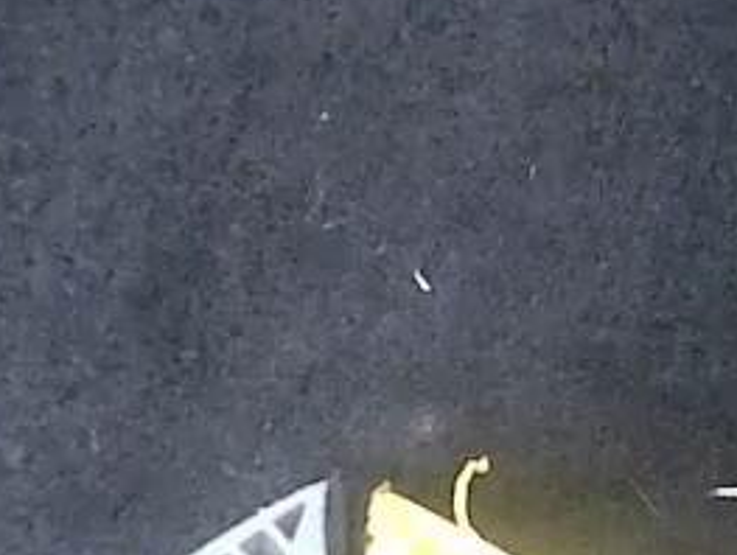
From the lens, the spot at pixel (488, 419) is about 12.8 centimeters away.
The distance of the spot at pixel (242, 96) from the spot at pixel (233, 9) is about 0.9 centimeters.
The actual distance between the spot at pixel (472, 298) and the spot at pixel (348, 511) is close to 2.5 centimeters.
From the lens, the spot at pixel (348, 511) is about 12.5 centimeters away.
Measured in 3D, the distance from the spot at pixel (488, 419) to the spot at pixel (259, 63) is 4.2 centimeters.
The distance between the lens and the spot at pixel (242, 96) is 12.8 centimeters.
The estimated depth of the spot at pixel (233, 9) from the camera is 12.9 centimeters.
